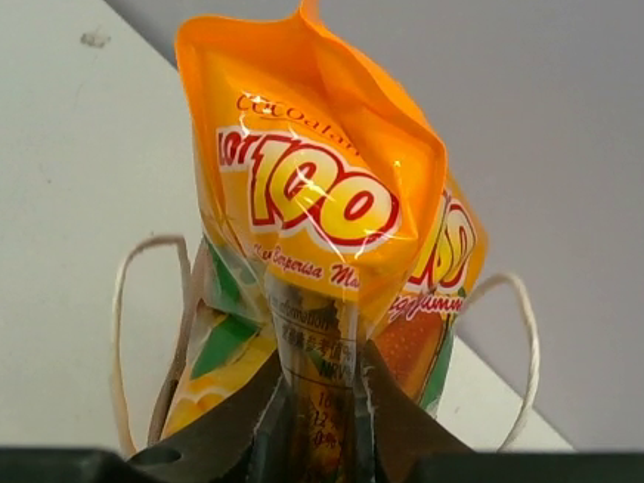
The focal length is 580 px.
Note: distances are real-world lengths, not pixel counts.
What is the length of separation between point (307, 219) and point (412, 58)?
1.331 ft

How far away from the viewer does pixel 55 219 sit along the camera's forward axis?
0.557 metres

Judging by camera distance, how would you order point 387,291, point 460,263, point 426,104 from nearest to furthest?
point 387,291
point 460,263
point 426,104

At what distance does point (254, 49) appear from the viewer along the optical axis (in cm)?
13.2

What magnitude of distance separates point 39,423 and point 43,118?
1.034ft

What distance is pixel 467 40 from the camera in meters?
0.448

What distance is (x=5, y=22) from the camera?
0.667 metres

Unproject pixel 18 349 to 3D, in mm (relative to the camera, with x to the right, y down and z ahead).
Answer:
(-250, 90, 483)

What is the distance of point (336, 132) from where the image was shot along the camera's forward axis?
0.419 feet

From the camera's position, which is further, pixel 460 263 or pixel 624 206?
pixel 624 206

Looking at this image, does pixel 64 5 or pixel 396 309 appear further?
pixel 64 5

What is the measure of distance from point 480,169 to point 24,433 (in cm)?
42.8

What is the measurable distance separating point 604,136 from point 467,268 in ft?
1.026

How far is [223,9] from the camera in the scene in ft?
2.011

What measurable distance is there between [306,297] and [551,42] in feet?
1.184

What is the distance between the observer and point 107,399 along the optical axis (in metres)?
0.480

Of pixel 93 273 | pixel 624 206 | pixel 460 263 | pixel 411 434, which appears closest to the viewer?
pixel 411 434

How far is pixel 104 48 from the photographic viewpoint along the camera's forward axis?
2.260ft

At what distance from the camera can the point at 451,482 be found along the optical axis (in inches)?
1.27

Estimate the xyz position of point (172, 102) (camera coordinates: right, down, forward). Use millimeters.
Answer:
(-168, -155, 675)

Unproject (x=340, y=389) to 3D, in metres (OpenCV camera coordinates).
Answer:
(0.004, 0.032, 0.122)

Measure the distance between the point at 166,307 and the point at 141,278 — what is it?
0.038m

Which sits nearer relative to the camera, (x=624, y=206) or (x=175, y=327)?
(x=624, y=206)
